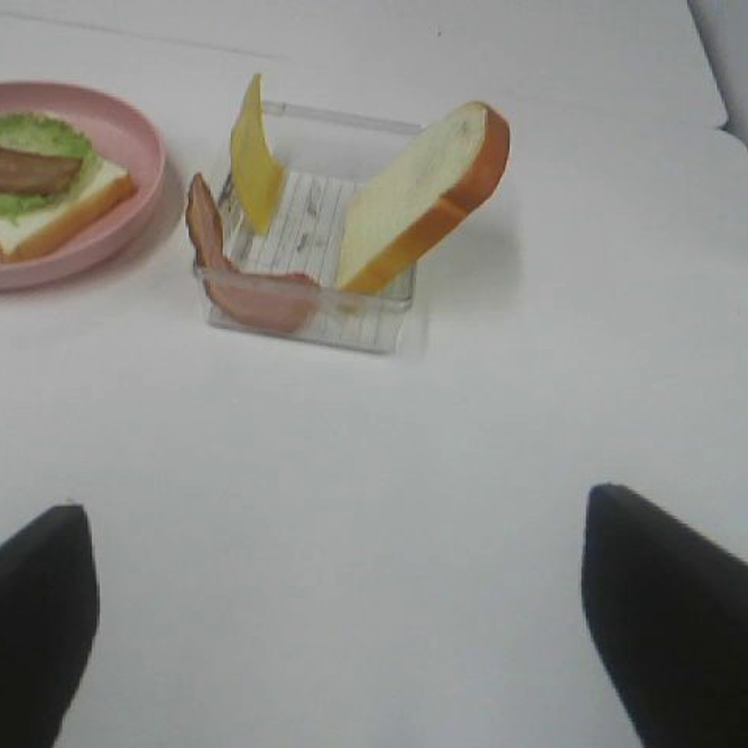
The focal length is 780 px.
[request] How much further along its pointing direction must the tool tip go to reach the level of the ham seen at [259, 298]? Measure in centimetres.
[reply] 34.6 centimeters
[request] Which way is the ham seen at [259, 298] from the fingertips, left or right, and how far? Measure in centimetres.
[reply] 3.4 centimeters to the left
